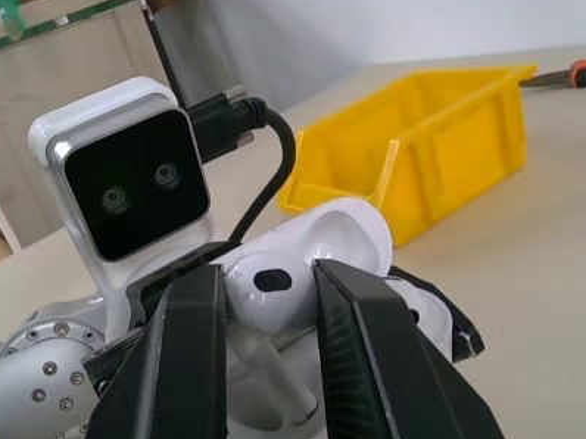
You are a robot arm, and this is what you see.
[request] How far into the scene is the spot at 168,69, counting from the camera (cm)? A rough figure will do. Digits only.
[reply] 109
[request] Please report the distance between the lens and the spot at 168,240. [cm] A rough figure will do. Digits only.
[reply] 19
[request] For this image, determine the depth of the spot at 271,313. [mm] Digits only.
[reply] 97
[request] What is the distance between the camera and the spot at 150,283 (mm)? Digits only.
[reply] 186
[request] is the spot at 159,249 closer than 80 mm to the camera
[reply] no
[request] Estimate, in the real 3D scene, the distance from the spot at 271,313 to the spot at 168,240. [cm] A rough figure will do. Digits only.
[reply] 10
